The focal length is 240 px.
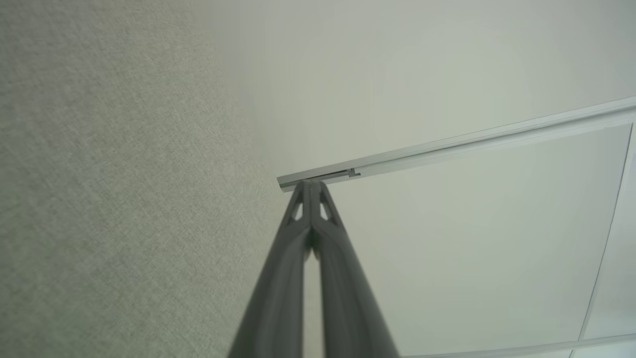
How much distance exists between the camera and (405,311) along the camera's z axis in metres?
1.018

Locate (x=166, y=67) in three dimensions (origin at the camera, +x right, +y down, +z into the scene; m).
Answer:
(-0.148, -0.101, 0.235)

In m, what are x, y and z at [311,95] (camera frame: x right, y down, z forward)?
(-0.017, -0.208, 0.672)

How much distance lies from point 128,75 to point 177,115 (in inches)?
2.03

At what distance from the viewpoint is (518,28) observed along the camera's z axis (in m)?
0.556

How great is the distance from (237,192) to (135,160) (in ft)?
0.439

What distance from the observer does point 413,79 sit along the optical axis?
63.1 cm

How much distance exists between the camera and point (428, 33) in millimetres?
582

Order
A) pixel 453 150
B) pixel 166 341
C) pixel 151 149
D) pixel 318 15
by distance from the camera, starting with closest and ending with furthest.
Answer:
pixel 166 341, pixel 151 149, pixel 318 15, pixel 453 150

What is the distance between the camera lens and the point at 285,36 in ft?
2.011

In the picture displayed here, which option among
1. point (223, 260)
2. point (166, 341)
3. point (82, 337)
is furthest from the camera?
point (223, 260)

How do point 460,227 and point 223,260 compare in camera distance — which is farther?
point 460,227

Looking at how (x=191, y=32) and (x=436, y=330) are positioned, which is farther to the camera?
(x=436, y=330)

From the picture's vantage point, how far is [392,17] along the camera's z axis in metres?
0.574

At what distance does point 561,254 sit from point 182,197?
118.6 centimetres

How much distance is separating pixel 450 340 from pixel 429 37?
1.250 metres

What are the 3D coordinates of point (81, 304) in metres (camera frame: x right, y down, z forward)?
(-0.128, 0.073, 0.124)

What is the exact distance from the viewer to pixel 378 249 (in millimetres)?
892

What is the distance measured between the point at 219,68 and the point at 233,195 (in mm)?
190

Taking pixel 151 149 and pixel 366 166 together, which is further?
pixel 366 166

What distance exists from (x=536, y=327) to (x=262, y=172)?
4.514 feet

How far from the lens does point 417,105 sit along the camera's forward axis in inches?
25.96

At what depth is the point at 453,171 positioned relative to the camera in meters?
0.735
